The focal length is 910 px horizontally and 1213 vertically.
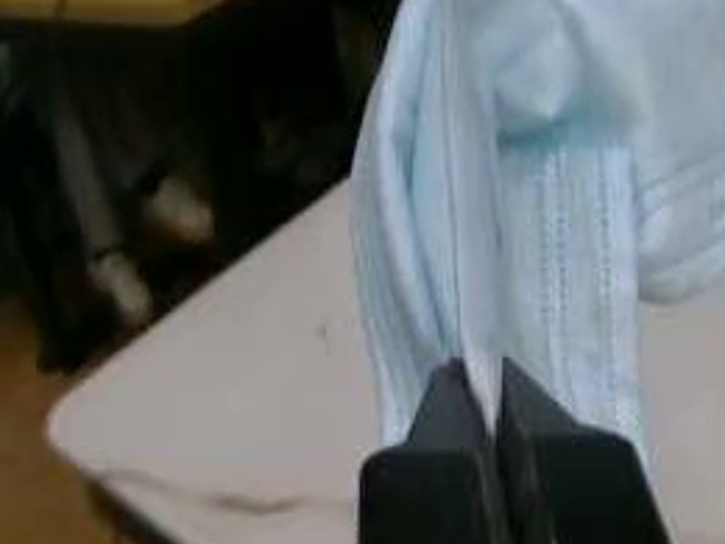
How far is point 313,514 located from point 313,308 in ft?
0.524

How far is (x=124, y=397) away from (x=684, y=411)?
0.317 meters

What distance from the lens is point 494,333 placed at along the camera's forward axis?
133 mm

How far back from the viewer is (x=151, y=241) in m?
2.258

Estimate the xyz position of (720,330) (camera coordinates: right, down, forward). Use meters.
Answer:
(0.178, 0.022, 0.442)

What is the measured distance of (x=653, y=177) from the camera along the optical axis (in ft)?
0.508

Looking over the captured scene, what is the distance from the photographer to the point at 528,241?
152 millimetres

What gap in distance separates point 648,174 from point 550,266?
0.021m

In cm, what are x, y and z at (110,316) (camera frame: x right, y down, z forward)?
(-63.7, 8.6, 229.0)

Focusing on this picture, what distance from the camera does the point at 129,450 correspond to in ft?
1.611

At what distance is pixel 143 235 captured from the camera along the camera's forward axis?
2.250m

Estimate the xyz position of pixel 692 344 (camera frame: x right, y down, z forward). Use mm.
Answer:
(163, 27, 440)

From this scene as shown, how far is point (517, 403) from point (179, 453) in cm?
38.1

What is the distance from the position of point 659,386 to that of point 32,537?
1.630 meters

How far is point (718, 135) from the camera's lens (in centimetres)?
15.8

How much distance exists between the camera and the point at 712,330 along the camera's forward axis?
444 mm

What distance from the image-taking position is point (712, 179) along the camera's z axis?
0.514ft

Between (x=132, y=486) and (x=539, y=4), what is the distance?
0.365 m
